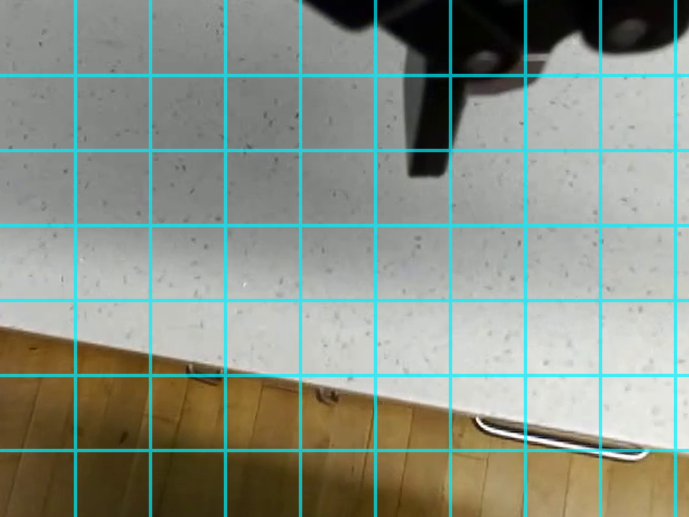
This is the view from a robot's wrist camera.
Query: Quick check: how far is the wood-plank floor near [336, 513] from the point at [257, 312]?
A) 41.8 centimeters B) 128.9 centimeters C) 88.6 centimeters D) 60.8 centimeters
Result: C)
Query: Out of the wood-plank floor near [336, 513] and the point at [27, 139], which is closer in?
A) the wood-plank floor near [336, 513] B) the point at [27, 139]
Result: B)
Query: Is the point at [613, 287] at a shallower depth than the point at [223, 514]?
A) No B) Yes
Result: B)
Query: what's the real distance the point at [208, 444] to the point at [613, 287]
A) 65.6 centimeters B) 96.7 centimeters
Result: B)
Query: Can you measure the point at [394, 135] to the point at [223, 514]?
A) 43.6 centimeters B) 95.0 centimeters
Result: B)
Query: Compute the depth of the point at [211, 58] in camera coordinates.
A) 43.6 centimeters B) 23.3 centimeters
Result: A)
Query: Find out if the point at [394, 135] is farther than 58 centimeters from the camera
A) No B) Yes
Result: A)
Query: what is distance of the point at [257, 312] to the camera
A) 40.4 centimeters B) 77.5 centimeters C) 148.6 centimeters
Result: A)
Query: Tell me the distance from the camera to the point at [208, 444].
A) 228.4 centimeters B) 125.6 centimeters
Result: B)
